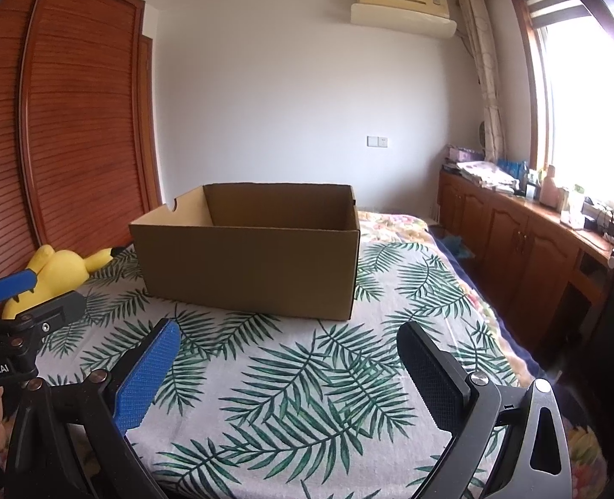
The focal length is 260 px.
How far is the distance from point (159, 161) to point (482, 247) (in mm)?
2480

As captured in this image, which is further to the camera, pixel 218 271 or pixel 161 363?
pixel 218 271

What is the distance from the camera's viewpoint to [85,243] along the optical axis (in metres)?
0.759

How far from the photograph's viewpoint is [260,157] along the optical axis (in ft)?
6.270

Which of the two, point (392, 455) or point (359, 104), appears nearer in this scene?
point (392, 455)

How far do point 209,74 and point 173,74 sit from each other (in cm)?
32.2

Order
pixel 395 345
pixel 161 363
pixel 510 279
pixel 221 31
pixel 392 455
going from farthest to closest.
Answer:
pixel 221 31, pixel 510 279, pixel 395 345, pixel 392 455, pixel 161 363

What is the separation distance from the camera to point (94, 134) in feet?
2.380

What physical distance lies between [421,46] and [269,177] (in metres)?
1.719

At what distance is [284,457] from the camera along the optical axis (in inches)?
6.01

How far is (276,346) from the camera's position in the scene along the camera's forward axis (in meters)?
0.267

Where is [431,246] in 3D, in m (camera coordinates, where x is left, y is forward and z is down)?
(-0.551, 1.070, -0.013)

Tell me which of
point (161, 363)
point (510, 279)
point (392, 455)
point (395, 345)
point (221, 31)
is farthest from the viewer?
point (221, 31)

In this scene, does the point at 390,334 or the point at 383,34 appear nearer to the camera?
the point at 390,334

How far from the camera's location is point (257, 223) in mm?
494

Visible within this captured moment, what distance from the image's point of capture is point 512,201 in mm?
1073

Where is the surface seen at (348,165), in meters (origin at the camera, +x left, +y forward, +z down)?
(-0.330, 1.968, -0.654)

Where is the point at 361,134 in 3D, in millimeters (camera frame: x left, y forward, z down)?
(-432, 1863, -879)

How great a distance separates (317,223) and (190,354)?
31.6cm

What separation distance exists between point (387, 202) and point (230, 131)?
1376 millimetres

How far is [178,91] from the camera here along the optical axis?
5.315 feet

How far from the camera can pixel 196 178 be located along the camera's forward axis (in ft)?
6.393

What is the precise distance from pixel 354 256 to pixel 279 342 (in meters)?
0.122
